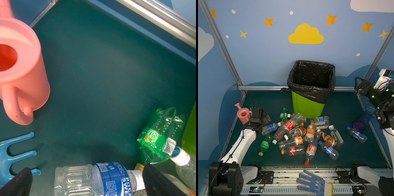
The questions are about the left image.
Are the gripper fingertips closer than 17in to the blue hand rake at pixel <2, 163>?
yes
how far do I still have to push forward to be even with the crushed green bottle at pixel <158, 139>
approx. 11.8cm
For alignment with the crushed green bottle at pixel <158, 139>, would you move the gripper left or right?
right
